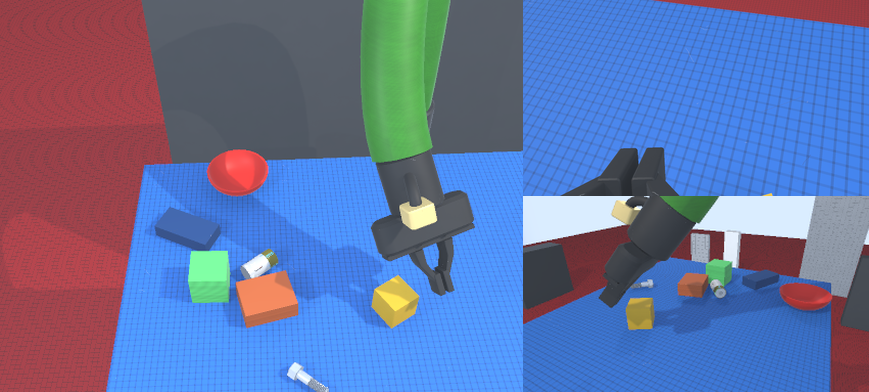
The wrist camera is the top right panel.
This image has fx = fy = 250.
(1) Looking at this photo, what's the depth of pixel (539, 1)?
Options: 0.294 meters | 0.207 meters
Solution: 0.294 meters
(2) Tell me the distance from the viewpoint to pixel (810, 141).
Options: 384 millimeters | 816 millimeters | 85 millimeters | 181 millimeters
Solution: 181 millimeters
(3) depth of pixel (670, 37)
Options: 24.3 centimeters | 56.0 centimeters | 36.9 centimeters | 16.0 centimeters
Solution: 24.3 centimeters
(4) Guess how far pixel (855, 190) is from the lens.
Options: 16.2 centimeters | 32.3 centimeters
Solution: 16.2 centimeters
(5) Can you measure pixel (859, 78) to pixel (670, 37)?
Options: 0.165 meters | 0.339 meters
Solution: 0.165 meters
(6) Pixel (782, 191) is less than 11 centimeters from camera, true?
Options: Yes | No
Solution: No
